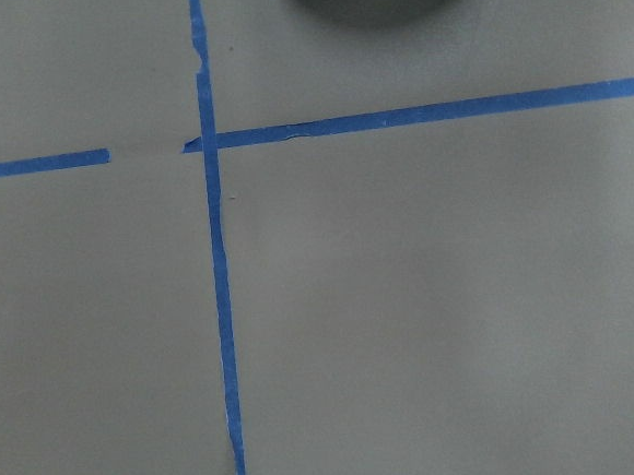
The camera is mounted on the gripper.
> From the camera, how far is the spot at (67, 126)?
Close to 349 mm.
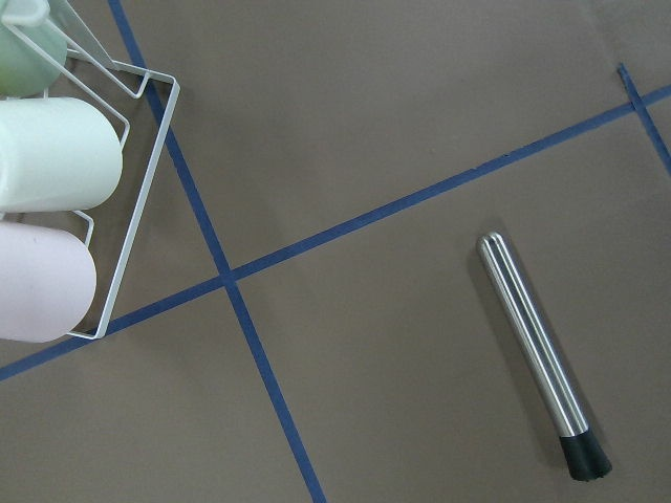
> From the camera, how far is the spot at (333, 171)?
Close to 424 mm.
